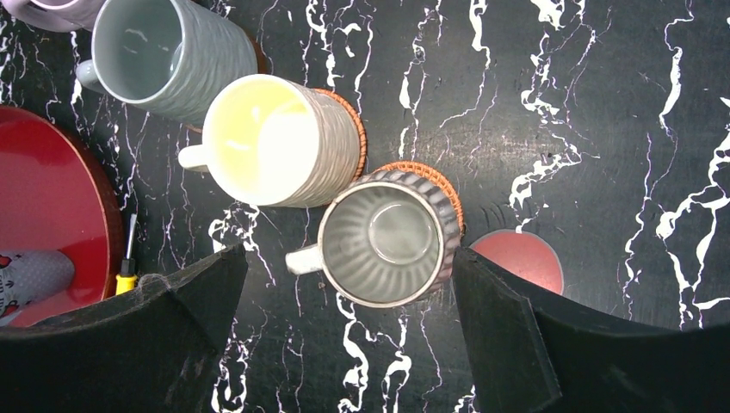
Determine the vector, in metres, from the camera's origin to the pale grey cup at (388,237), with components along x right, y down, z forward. (0.019, 0.023, 0.319)
